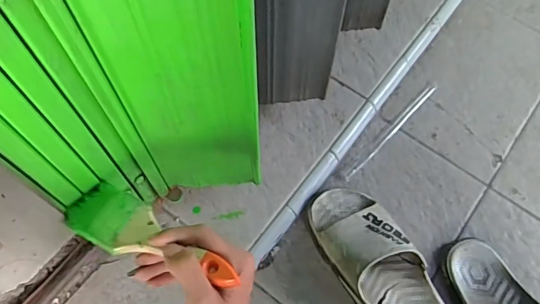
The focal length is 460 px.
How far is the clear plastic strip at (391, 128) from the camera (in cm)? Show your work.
Edges: (433, 85), (346, 179)
Physical size across the view ≈ 18.6 cm
Apparent size = √((433 − 346)² + (179 − 85)²) = 128 px
Depth = focal length × physical size ÷ apparent size = 460 × 18.6 ÷ 128 = 66.8 cm
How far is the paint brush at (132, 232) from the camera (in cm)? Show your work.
Edges: (79, 198), (233, 286)
Physical size across the view ≈ 14.4 cm
Apparent size = √((233 − 79)² + (286 − 198)²) = 177 px
Depth = focal length × physical size ÷ apparent size = 460 × 14.4 ÷ 177 = 37.4 cm
